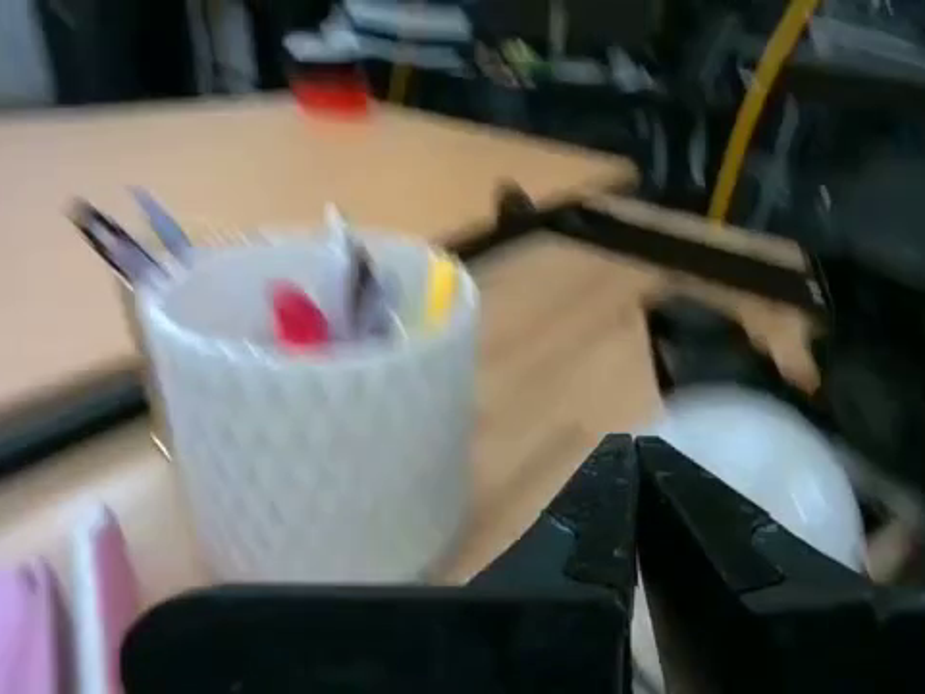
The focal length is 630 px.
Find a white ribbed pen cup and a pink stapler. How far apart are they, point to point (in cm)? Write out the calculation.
White ribbed pen cup: pixel (322, 434), depth: about 20.5 cm
Pink stapler: pixel (0, 623), depth: about 20.6 cm
Difference across the image: about 12.6 cm
Depth difference = 20.6 - 20.5 = 0.1 cm
Distance = sqrt(difference across the image^2 + depth difference^2) = sqrt(12.6^2 + 0.1^2) = 12.6 cm
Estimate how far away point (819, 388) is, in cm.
19.7
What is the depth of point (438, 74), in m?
2.305
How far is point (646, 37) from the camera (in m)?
2.368
